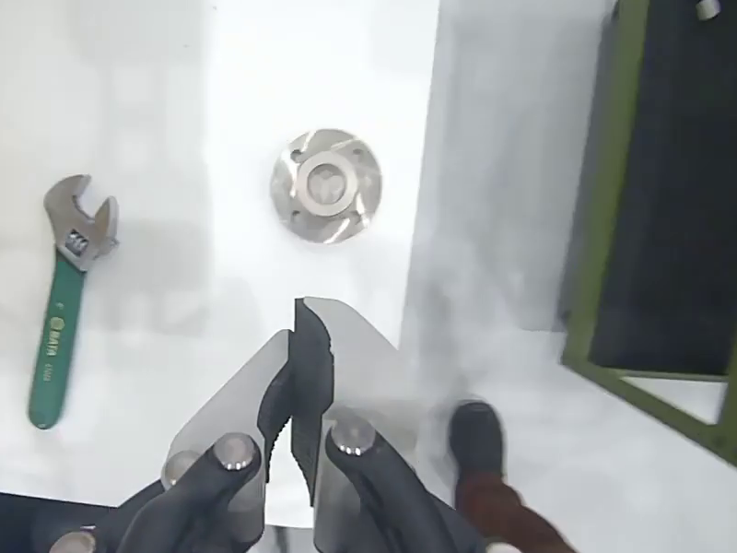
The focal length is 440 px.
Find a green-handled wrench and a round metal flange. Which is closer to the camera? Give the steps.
Green-handled wrench: pixel (80, 237), depth ≈ 23.9 cm
Round metal flange: pixel (326, 179), depth ≈ 21.3 cm
Depths: 21.3 < 23.9
Answer: round metal flange
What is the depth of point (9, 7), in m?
0.22
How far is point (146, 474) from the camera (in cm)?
27.8
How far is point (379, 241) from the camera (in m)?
0.23
